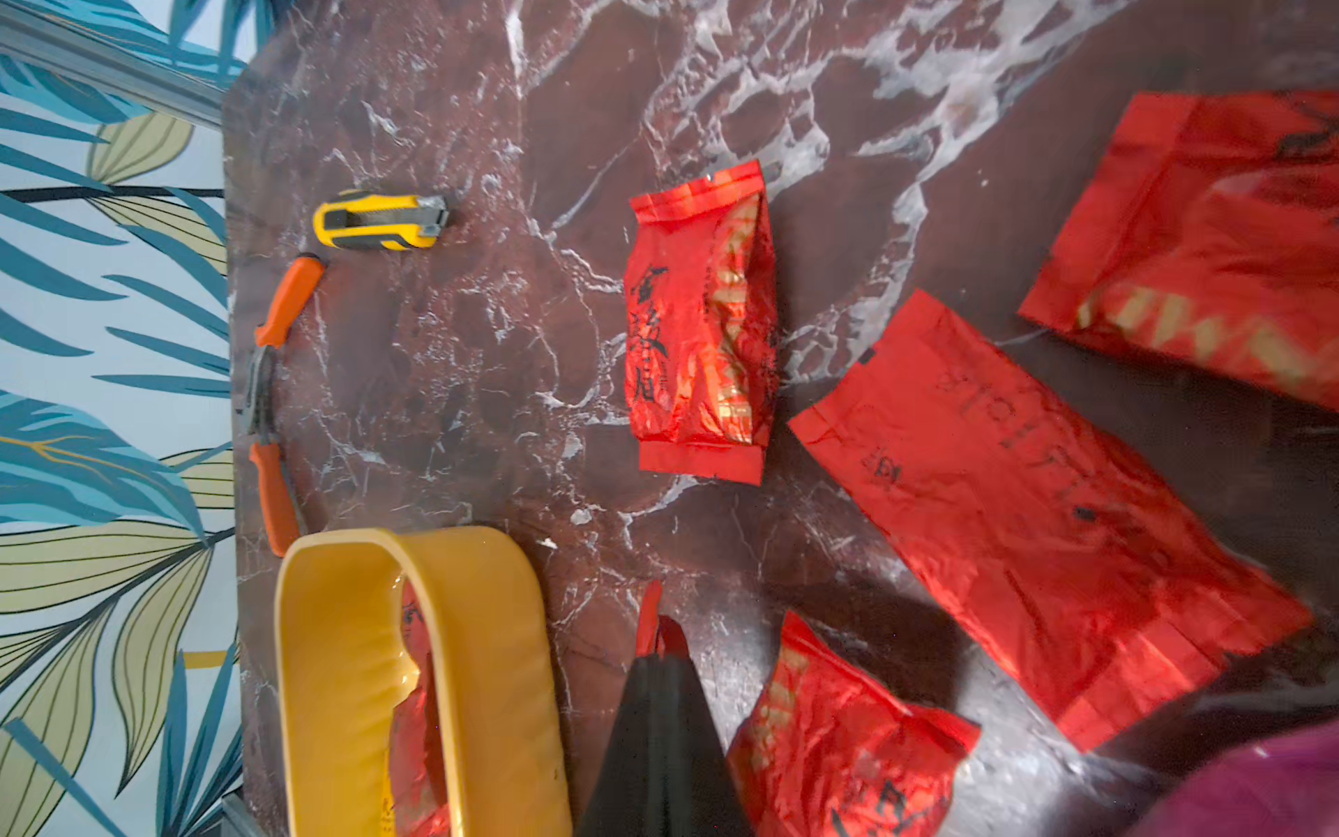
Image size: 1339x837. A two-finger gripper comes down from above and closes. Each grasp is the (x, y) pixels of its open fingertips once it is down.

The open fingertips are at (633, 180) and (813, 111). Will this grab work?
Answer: No

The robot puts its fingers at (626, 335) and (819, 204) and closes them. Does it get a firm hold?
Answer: Yes

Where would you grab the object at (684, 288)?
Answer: [[618, 285], [826, 258]]

